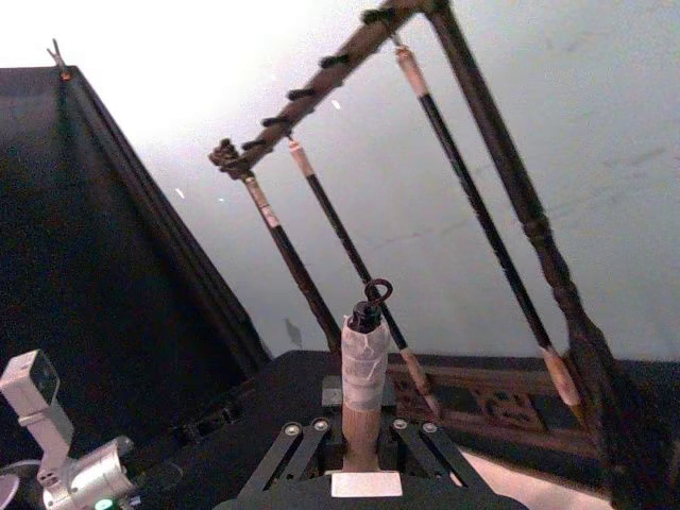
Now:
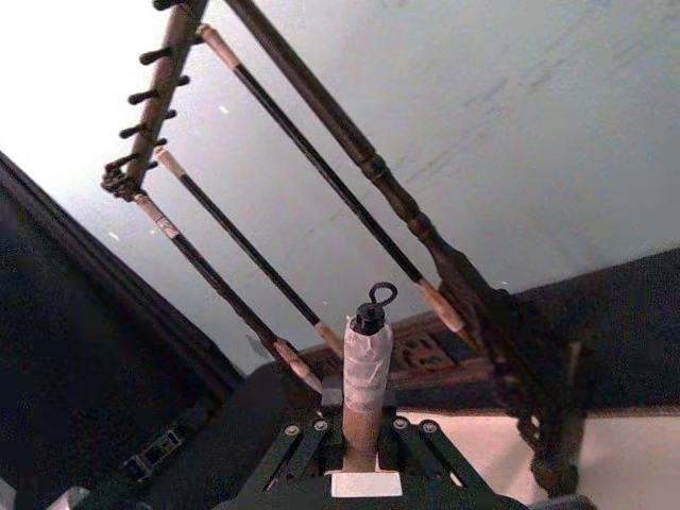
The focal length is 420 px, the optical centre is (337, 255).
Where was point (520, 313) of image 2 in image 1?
[637, 401]
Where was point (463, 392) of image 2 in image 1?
[529, 450]
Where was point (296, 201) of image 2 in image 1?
[384, 210]
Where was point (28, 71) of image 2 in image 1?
[146, 24]
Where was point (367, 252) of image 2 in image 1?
[443, 277]
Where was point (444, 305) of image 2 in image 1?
[565, 376]
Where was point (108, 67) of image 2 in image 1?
[229, 38]
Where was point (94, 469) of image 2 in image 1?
[117, 410]
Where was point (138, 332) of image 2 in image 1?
[182, 290]
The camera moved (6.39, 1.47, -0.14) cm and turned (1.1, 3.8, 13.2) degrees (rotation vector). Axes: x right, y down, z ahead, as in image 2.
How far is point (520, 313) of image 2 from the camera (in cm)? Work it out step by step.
Same point in image 1: (637, 401)
Lens distortion: small
Without the rotation = (637, 401) rotated by (-1.1, -3.8, -13.2) degrees = (623, 337)
Disparity in x = 623 - 520 = 103 px
Pixels from centre = 623 - 337 = 286 px
Depth = (focal length · move right - pixels from centre · move ahead) / disparity = (420 · 6.39 - 286 · (-0.14)) / 103 = (2683.8 - (-40.04)) / 103 = 2723.84 / 103 = 26.4 cm
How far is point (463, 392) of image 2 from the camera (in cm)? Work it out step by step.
Same point in image 1: (529, 450)
Lens distortion: small
Without the rotation = (529, 450) rotated by (-1.1, -3.8, -13.2) degrees = (537, 409)
Disparity in x = 537 - 463 = 74 px
Pixels from centre = 537 - 337 = 200 px
Depth = (focal length · move right - pixels from centre · move ahead) / disparity = (420 · 6.39 - 200 · (-0.14)) / 74 = (2683.8 - (-28)) / 74 = 2711.8 / 74 = 36.6 cm
